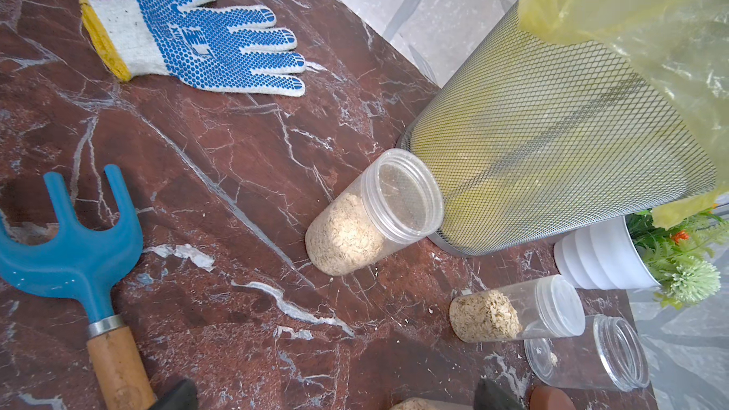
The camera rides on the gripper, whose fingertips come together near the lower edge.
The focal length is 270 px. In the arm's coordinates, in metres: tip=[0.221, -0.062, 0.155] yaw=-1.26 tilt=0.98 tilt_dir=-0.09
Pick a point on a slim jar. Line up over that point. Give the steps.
Slim jar: at (535, 308)
Where the gripper would land: (243, 378)
Gap right in the image ≈ 0.244 m
Gap up in the image ≈ 0.053 m
Image right, in the arm's axes = (cos(yaw), sin(yaw)) = (cos(-1.26), sin(-1.26)) = (0.306, -0.952)
Image up, in the arm's axes = (-sin(yaw), cos(yaw)) = (0.952, 0.306)
Move = gap right × image right + gap up × image up = 0.244 × (0.306, -0.952) + 0.053 × (0.952, 0.306) = (0.125, -0.216) m
Target = tip + move = (0.221, -0.062) + (0.125, -0.216) = (0.346, -0.278) m
Distance to move = √(0.125² + (-0.216)²) = 0.250 m
Lined up already (within 0.02 m)? 0.250 ≥ 0.02, so no
